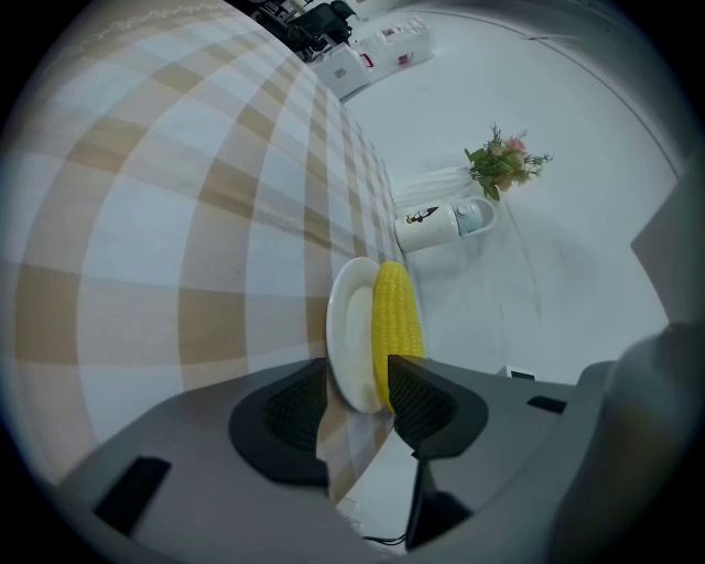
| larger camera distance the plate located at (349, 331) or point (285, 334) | plate located at (349, 331) |
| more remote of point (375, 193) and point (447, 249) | point (447, 249) |
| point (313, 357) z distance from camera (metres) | 0.102 |
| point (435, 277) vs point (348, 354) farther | point (435, 277) |
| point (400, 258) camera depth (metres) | 0.343 |
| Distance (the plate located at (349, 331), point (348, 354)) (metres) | 0.020 |
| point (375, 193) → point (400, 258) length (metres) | 0.141 |
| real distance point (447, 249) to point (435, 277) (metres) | 0.086 |
